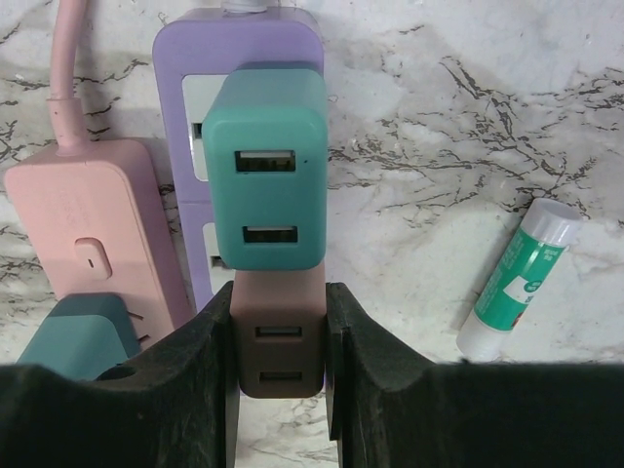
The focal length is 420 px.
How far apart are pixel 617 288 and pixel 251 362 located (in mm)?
188

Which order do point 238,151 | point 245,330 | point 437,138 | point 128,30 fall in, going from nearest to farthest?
1. point 238,151
2. point 245,330
3. point 128,30
4. point 437,138

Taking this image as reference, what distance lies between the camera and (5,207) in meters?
0.175

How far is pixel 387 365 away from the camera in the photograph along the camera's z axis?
0.076 metres

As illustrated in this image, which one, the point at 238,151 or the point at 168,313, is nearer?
the point at 238,151

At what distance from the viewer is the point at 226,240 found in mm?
98

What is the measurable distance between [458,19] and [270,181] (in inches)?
3.87

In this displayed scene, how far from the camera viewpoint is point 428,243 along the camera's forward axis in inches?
7.46

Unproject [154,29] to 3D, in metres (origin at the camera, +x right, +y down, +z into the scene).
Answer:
(-0.053, -0.069, 0.141)

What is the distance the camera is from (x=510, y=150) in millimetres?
167

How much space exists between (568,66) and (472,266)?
89 millimetres

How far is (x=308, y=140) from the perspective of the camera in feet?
0.283

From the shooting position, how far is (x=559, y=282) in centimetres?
20.3

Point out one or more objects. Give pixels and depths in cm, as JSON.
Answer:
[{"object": "brown plug", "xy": [279, 356], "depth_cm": 11.8}]

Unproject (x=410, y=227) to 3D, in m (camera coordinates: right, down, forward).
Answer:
(0.043, -0.003, 0.185)

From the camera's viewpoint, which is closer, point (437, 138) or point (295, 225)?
point (295, 225)

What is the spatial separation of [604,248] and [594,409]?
19.5 cm

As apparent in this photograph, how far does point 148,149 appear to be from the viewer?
16.3cm
